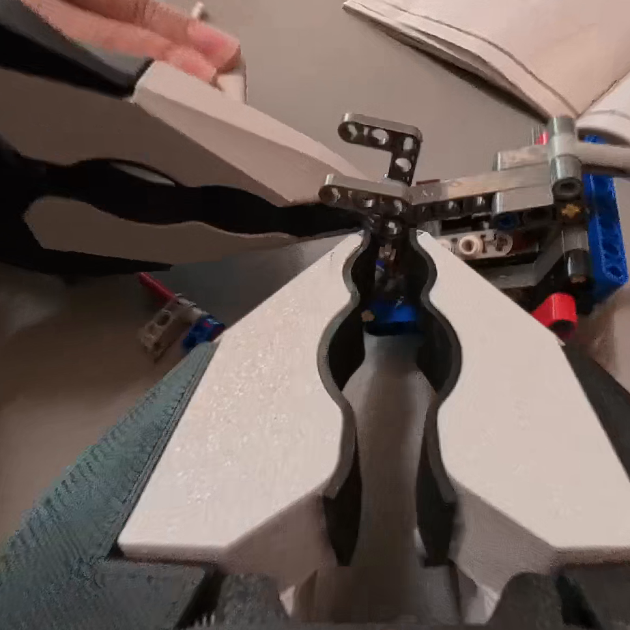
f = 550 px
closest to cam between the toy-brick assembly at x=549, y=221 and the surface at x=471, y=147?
The toy-brick assembly at x=549, y=221.

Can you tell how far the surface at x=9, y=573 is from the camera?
6.8 centimeters.

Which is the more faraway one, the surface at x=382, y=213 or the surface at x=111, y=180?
The surface at x=111, y=180.

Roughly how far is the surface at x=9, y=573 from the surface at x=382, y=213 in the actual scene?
10.7 centimeters.

